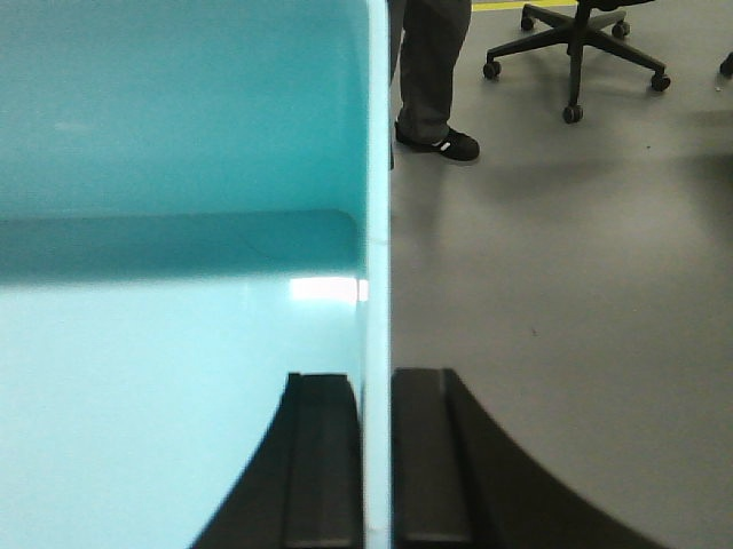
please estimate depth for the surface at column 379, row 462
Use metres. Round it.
0.09 m
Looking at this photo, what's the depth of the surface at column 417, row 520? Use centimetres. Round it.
8 cm
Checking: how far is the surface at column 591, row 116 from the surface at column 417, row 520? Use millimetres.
1982 mm
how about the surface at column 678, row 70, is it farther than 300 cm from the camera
nope
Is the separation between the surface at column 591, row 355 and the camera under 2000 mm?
yep
